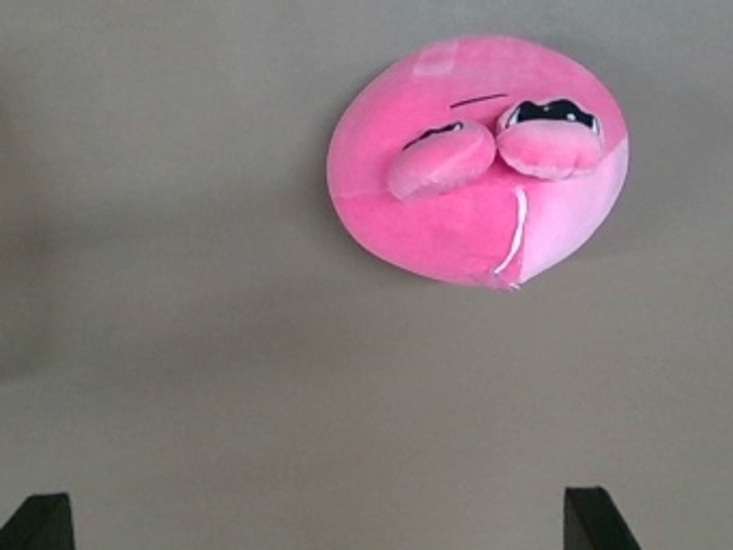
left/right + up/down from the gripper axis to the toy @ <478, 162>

right: 7 cm, up: 5 cm

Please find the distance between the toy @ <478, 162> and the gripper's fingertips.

29 cm

